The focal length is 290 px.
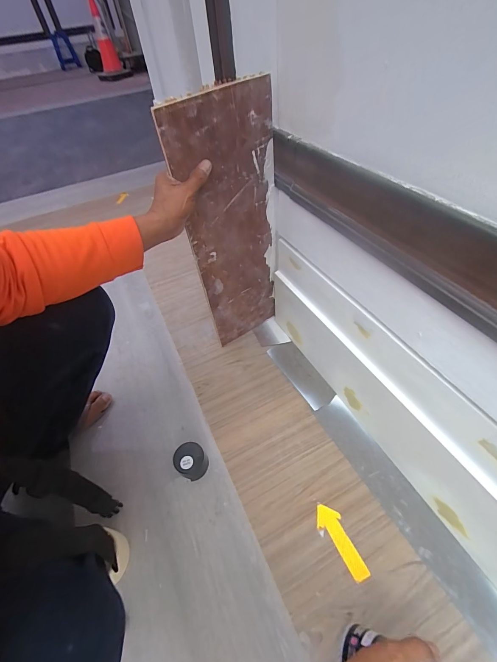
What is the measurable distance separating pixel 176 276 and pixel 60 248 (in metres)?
0.641

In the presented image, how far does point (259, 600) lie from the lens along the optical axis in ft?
1.578

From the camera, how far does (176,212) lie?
0.458m

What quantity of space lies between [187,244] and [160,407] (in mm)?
682

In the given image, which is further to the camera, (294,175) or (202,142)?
(294,175)

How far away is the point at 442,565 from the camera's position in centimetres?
48.9

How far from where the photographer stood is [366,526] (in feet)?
1.746

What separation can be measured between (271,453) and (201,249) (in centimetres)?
45.1

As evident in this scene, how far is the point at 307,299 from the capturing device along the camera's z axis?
66.1 centimetres

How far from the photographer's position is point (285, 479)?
1.954ft

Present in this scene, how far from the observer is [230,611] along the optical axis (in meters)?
0.474

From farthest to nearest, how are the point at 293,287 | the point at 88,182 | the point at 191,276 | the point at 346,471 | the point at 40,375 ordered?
the point at 88,182 → the point at 191,276 → the point at 293,287 → the point at 346,471 → the point at 40,375

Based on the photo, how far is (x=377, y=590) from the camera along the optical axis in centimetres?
47.7

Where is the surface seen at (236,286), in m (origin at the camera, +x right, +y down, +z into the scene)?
(-0.029, -0.106, 0.703)

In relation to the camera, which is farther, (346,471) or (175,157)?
(346,471)

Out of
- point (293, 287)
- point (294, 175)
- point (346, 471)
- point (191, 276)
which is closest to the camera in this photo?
point (294, 175)

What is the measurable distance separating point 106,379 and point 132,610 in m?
0.478

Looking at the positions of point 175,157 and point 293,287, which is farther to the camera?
point 293,287

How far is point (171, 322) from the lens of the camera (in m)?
0.910

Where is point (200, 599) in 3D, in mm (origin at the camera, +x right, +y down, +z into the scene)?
(-79, 444, 486)

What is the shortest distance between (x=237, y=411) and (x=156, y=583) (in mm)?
338

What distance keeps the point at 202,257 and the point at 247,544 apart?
547 mm

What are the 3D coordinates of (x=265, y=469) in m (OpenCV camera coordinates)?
(0.035, 0.289, 0.610)
